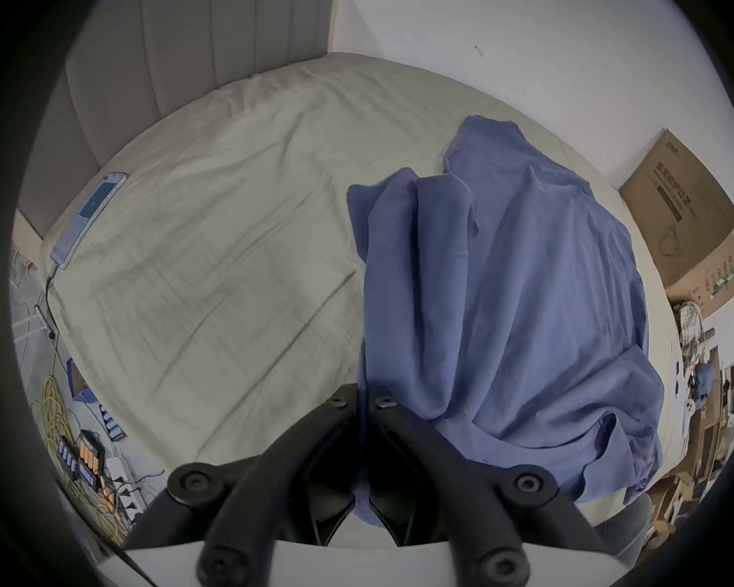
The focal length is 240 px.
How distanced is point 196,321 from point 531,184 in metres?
0.417

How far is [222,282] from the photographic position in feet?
0.467

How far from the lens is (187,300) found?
0.131 m

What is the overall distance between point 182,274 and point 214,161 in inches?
5.88

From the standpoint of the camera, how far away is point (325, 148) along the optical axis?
0.746 ft

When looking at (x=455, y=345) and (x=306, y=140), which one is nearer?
(x=455, y=345)

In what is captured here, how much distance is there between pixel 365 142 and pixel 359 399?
0.270 m

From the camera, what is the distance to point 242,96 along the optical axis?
0.952ft

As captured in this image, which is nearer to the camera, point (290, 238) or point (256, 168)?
point (290, 238)

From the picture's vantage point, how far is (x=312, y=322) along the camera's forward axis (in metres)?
0.141

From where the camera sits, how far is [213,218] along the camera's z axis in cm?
16.4

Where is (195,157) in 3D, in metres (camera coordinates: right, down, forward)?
(-0.204, -0.160, 0.199)

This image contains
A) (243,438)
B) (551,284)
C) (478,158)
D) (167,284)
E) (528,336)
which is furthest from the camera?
(478,158)

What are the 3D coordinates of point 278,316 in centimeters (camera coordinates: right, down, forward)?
(-5.5, 1.4, 13.9)

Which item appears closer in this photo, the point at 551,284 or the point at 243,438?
the point at 243,438

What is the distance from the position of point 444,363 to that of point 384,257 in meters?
0.068

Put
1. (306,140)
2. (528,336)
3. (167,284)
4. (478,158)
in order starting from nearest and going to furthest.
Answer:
(167,284), (528,336), (306,140), (478,158)

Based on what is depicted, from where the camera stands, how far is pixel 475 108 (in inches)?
16.95

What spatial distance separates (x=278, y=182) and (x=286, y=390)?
0.581 ft

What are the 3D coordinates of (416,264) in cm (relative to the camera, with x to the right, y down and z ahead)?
(2.9, -1.7, 13.6)

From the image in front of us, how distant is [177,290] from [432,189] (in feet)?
0.620

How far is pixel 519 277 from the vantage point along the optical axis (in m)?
0.182

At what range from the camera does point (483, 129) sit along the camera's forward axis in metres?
0.335
